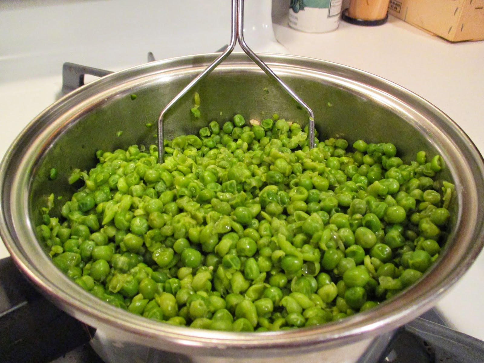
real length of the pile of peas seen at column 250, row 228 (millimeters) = 200
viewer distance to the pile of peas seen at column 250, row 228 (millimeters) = 298
